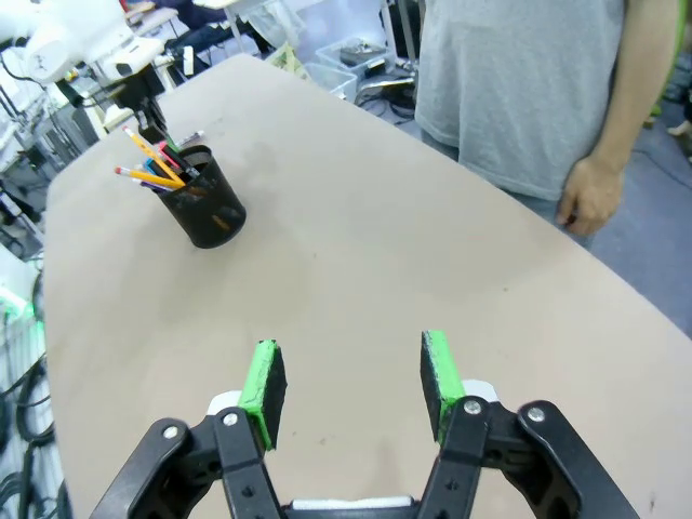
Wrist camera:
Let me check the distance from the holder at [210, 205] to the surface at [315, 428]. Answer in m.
0.264

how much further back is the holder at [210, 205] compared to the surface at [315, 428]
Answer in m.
0.113

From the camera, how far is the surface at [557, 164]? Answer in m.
0.479

